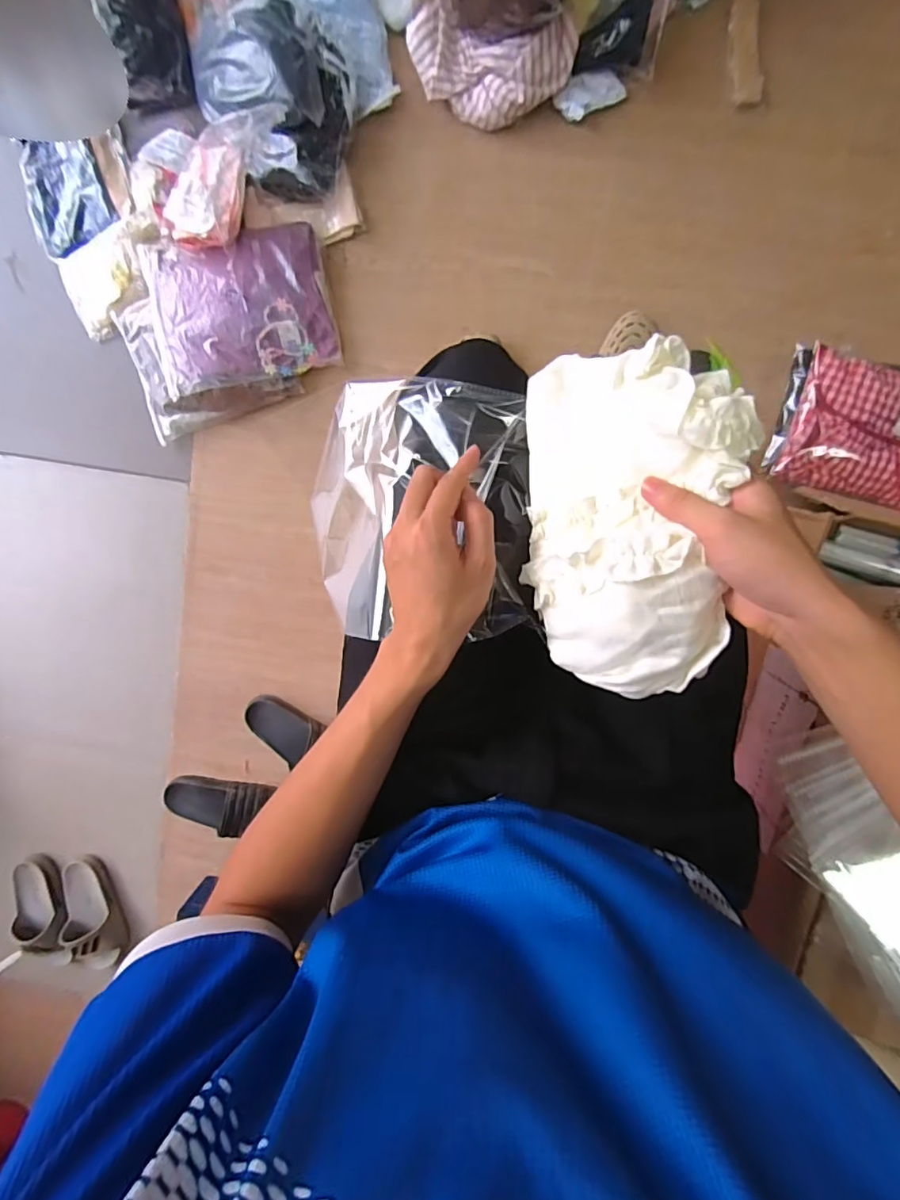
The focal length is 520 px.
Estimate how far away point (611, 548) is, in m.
0.34
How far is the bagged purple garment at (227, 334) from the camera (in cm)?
94.7
